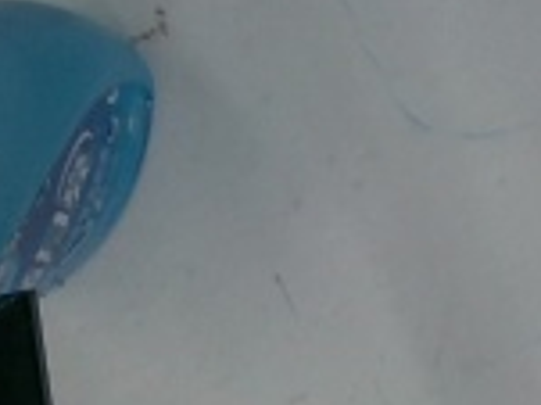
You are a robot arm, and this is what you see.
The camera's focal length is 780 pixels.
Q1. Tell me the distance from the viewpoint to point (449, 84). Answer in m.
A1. 0.262 m

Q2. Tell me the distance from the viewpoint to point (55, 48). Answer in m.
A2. 0.186 m

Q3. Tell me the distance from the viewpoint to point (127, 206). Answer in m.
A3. 0.264 m

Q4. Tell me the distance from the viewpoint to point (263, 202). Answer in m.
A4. 0.269 m

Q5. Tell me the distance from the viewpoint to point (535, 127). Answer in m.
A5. 0.263 m

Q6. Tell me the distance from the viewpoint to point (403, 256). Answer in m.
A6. 0.270 m

